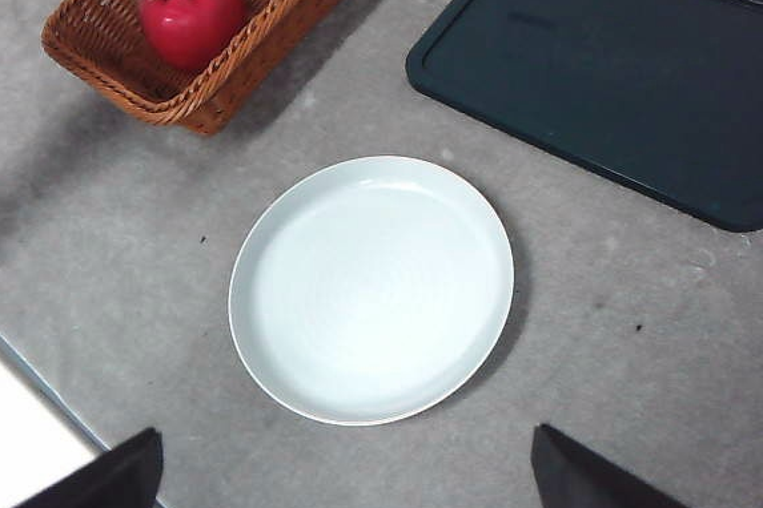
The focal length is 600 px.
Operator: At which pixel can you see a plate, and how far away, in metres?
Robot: (370, 287), 0.39m
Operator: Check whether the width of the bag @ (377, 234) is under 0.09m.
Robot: Bag not visible.
